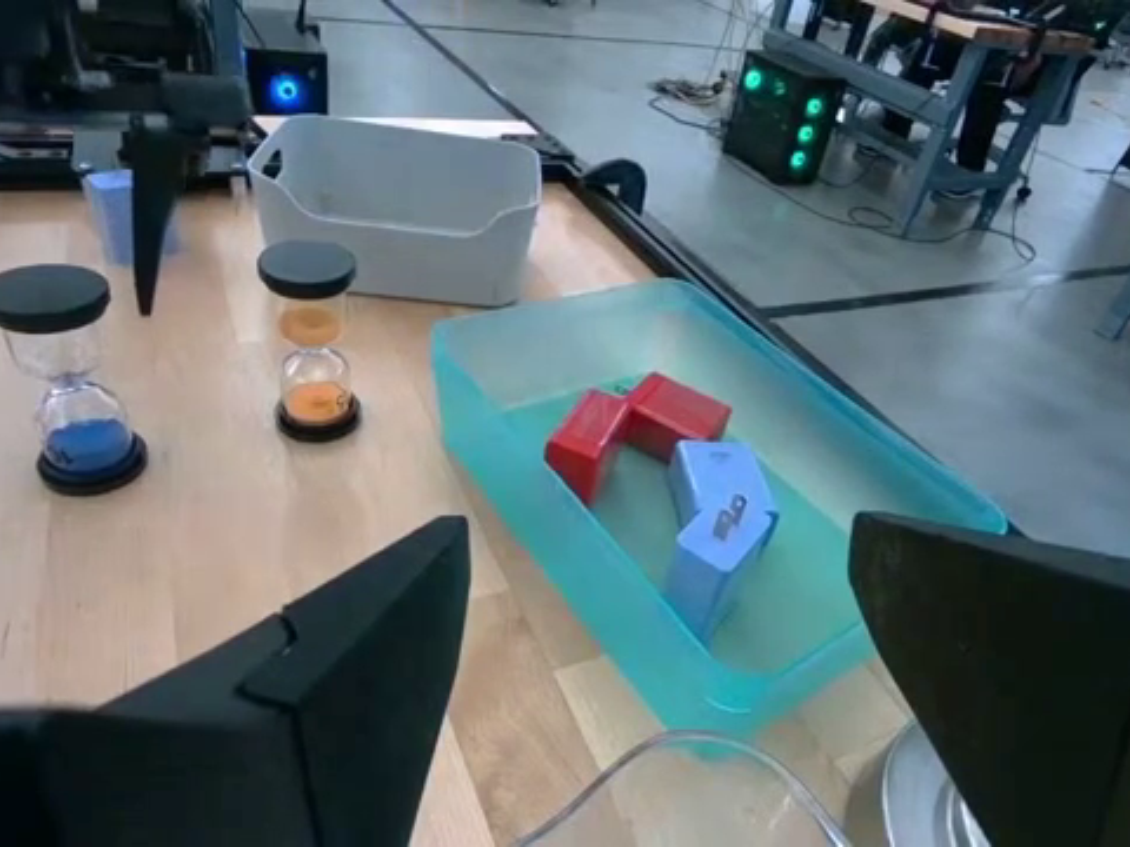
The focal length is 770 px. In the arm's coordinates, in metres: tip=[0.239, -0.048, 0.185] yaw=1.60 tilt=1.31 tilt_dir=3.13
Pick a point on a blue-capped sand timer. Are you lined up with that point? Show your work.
Blue-capped sand timer: at (43, 302)
Spot straight below the gripper: below the picture
Error right in the picture: about -0.228 m
Error up in the picture: about 0.203 m
Picture right, in the arm's axes = (cos(yaw), sin(yaw)) = (cos(1.60), sin(1.60)) = (-0.029, 1.000)
Picture up, in the arm's axes = (-sin(yaw), cos(yaw)) = (-1.000, -0.029)
Move = error right * picture right + error up * picture up = -0.228 * (-0.029, 1.000) + 0.203 * (-1.000, -0.029) = (-0.196, -0.234) m
Goal = tip + move = (0.239, -0.048) + (-0.196, -0.234) = (0.043, -0.282) m
Distance to move = sqrt((-0.196)^2 + (-0.234)^2) = 0.305 m
Lined up (within 0.02 m)? 0.305 >= 0.02, so no
